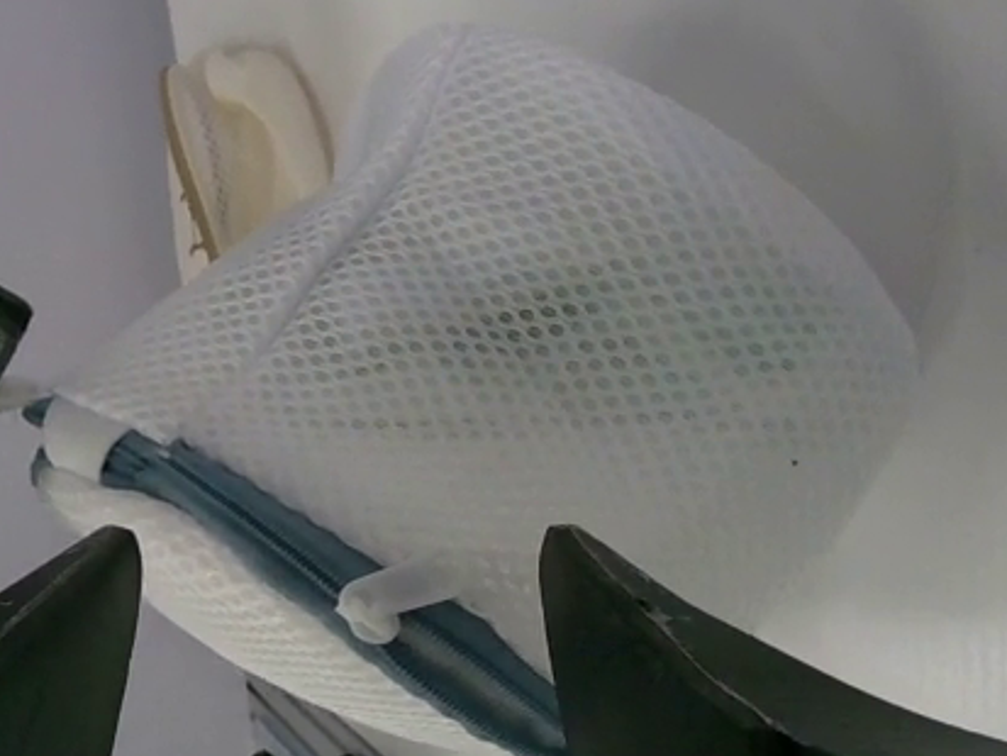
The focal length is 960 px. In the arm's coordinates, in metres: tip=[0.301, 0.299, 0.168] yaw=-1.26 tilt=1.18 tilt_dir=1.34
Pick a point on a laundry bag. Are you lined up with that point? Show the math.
Laundry bag: at (549, 306)
Going straight down, the gripper lands at: (694, 458)
Error right in the image ≈ -0.026 m
Error up in the image ≈ 0.025 m
Image right, in the arm's axes = (cos(yaw), sin(yaw)) = (cos(-1.26), sin(-1.26)) = (0.306, -0.952)
Image up, in the arm's axes = (-sin(yaw), cos(yaw)) = (0.952, 0.306)
Move = error right × image right + error up × image up = -0.026 × (0.306, -0.952) + 0.025 × (0.952, 0.306) = (0.016, 0.032) m
Target = tip + move = (0.301, 0.299) + (0.016, 0.032) = (0.317, 0.331) m
Distance to move = √(0.016² + 0.032²) = 0.036 m
Lined up (within 0.02 m)? 0.036 ≥ 0.02, so no
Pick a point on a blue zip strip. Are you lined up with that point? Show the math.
Blue zip strip: at (447, 657)
Going straight down, the gripper lands at: (694, 458)
Error right in the image ≈ 0.005 m (measured parallel to the ground, though from here the point appears left of the landing spot)
Error up in the image ≈ -0.025 m
Image right, in the arm's axes = (cos(yaw), sin(yaw)) = (cos(-1.26), sin(-1.26)) = (0.306, -0.952)
Image up, in the arm's axes = (-sin(yaw), cos(yaw)) = (0.952, 0.306)
Move = error right × image right + error up × image up = 0.005 × (0.306, -0.952) + (-0.025) × (0.952, 0.306) = (-0.022, -0.012) m
Target = tip + move = (0.301, 0.299) + (-0.022, -0.012) = (0.279, 0.287) m
Distance to move = √((-0.022)² + (-0.012)²) = 0.025 m
Lined up (within 0.02 m)? 0.025 ≥ 0.02, so no
